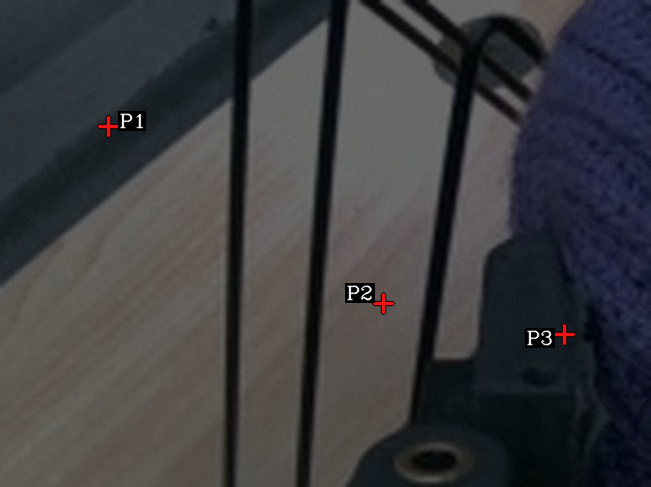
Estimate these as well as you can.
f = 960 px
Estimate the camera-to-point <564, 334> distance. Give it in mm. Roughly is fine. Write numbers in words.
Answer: Eighty-four millimetres.
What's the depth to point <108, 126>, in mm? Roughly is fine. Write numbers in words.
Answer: One thousand four hundred thirty-seven millimetres.
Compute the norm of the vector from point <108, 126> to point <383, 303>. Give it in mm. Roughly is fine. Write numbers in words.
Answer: One thousand one hundred forty-six millimetres.
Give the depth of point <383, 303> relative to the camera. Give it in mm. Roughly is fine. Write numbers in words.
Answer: Three hundred fifty-one millimetres.
